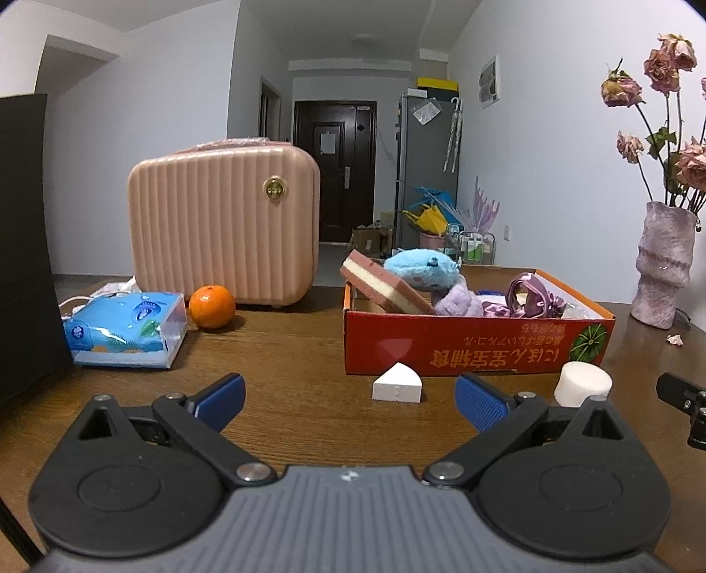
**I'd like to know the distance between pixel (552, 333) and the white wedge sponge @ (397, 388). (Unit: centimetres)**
18.3 centimetres.

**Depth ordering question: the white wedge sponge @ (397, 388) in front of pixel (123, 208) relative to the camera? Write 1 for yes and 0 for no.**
1

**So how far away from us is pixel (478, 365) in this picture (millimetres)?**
326 millimetres.

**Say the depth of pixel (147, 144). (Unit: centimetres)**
234.4 centimetres.

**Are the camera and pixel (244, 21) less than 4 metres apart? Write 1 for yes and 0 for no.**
1

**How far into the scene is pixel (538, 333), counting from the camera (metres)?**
0.310 metres.

